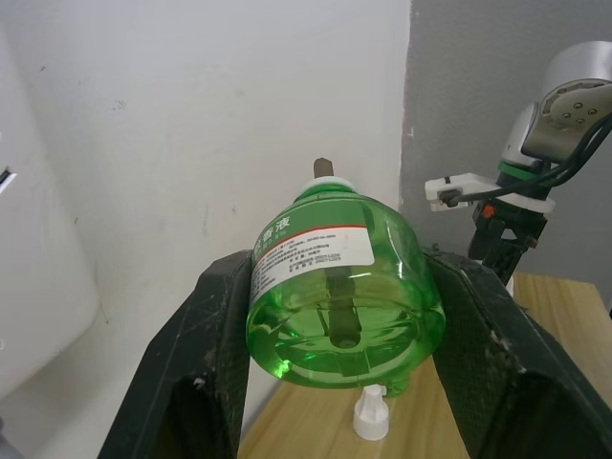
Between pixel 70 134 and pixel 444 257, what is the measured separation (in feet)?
0.51

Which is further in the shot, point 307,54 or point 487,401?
point 307,54

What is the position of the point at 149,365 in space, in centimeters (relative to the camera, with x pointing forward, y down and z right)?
(6.0, 2.2, -2.5)

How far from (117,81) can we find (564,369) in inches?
7.63

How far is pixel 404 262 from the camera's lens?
7.5 centimetres

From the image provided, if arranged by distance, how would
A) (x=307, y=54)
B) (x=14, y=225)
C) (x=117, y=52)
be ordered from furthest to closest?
(x=307, y=54) → (x=117, y=52) → (x=14, y=225)

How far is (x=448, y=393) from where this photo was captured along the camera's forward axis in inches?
3.09

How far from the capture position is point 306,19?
0.31 metres

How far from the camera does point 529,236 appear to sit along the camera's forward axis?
11.76 inches

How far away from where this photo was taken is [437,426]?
285 millimetres

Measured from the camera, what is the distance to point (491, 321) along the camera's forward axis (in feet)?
0.21

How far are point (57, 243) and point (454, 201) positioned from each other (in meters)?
0.29

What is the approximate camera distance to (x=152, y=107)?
19.3 centimetres

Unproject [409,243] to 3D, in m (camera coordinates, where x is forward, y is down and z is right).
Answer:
(0.081, 0.003, 0.023)

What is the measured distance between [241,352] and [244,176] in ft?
0.67

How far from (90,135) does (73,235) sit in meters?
0.06

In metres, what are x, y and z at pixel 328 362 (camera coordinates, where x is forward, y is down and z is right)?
(0.083, 0.030, 0.005)

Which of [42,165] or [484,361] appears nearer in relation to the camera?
[484,361]

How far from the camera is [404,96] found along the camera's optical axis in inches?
23.22

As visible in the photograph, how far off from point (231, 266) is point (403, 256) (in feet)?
0.12

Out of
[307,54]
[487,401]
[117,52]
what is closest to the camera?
[487,401]

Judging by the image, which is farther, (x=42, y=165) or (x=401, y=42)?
(x=401, y=42)

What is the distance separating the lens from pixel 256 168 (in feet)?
0.91
